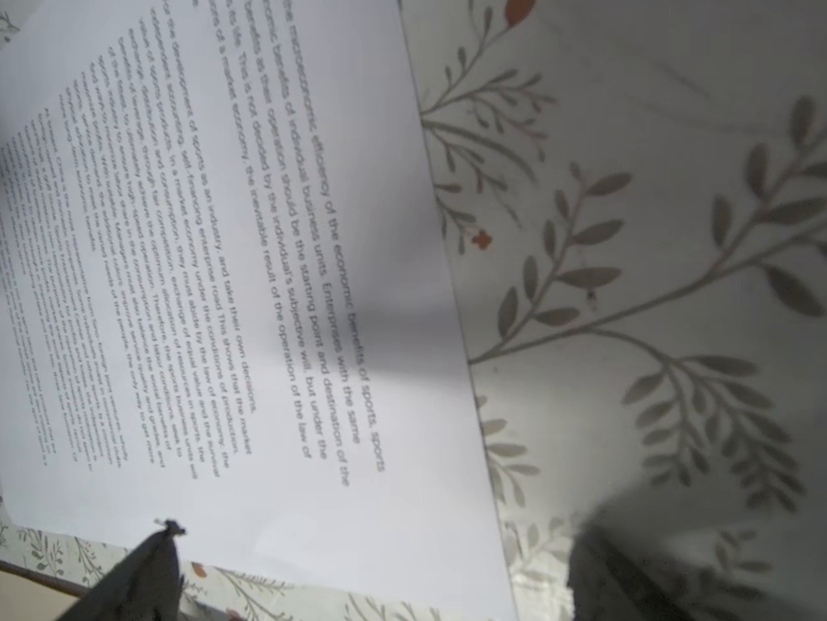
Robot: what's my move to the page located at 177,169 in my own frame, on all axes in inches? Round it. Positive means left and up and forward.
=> (3, 2, 3)
